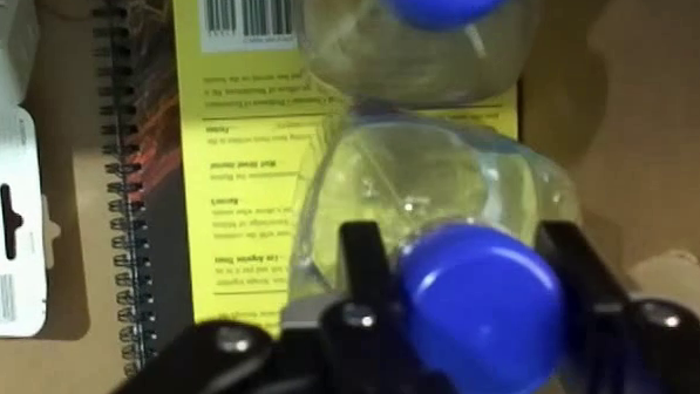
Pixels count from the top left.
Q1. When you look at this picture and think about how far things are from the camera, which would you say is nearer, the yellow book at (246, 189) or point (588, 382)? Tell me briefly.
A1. Going with point (588, 382).

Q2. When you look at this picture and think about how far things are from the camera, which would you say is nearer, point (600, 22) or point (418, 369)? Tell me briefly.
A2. Going with point (418, 369).

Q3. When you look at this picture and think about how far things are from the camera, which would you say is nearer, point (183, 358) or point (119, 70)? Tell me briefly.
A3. Going with point (183, 358).

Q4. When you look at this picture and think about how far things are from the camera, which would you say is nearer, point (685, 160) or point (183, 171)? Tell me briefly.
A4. Going with point (685, 160).

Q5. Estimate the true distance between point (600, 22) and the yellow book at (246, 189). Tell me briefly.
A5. 15.7 centimetres

